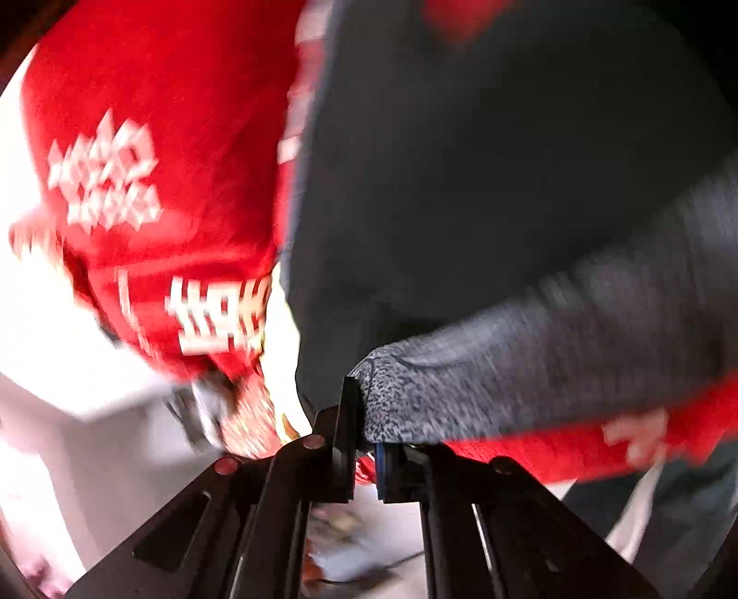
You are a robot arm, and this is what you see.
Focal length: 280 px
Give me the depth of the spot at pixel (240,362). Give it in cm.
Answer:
roughly 89.1 centimeters
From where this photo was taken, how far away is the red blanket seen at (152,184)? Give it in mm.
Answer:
roughly 322 millimeters
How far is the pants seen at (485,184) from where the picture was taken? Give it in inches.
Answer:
roughly 4.1 inches
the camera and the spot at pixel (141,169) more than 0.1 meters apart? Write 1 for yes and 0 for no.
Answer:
1
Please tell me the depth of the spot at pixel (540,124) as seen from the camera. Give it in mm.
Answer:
roughly 72 millimeters
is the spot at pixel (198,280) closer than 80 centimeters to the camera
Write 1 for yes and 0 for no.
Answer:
1
